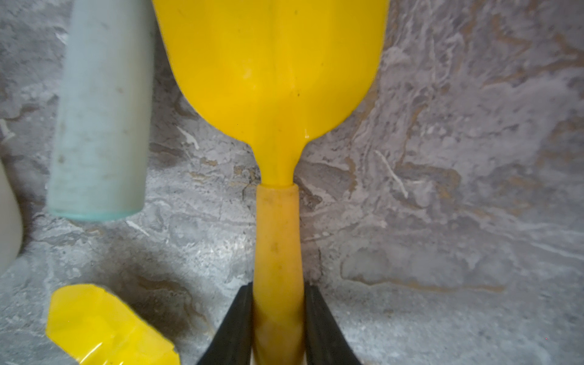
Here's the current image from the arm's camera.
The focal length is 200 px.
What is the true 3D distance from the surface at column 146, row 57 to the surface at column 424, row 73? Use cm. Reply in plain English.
The distance from the surface at column 146, row 57 to the surface at column 424, row 73 is 10.1 cm.
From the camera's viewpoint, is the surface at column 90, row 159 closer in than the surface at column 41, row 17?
Yep
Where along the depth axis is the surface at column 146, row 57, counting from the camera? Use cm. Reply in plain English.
From where the picture was taken, the surface at column 146, row 57 is about 7.2 cm away.
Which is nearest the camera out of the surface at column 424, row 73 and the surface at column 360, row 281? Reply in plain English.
From the camera's viewpoint, the closer of the surface at column 424, row 73 and the surface at column 360, row 281 is the surface at column 424, row 73.
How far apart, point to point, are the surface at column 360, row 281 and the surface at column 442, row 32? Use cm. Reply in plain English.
The vector from the surface at column 360, row 281 to the surface at column 442, row 32 has a length of 9.9 cm.
